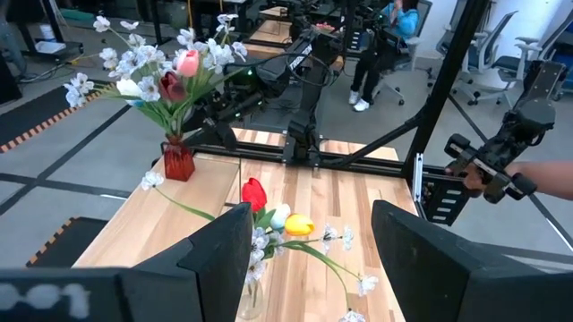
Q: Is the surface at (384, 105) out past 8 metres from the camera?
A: no
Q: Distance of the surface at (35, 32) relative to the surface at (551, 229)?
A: 5.64 metres
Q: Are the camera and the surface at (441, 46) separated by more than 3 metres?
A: yes
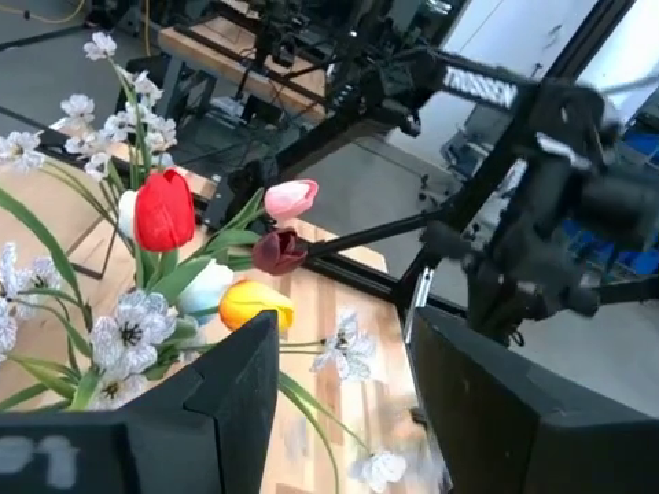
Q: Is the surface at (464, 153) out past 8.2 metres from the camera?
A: no
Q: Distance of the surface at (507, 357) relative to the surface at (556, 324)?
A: 4.16 metres
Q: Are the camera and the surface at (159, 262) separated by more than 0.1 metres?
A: yes
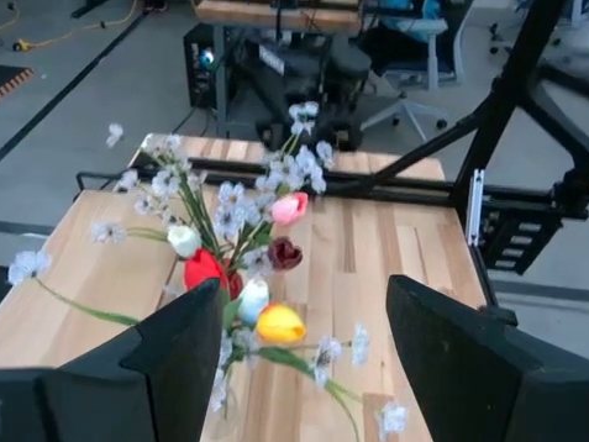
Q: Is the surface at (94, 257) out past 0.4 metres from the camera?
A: yes
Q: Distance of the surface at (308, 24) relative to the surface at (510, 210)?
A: 1.41 metres
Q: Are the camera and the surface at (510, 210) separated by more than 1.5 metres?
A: no
